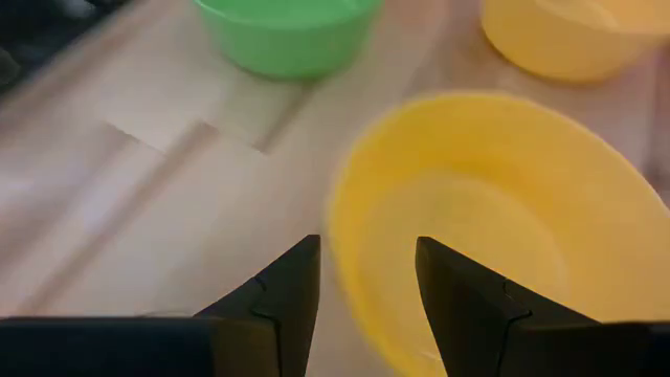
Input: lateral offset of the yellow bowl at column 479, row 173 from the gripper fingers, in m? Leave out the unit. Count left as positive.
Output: -0.057
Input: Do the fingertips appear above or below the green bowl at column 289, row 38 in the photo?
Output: below
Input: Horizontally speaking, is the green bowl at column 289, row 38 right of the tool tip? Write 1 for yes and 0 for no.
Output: 0
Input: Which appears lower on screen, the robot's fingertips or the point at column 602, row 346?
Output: the point at column 602, row 346
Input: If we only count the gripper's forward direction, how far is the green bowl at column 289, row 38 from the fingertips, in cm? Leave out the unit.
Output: 8.2
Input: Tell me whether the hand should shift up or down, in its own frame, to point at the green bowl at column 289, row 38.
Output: up
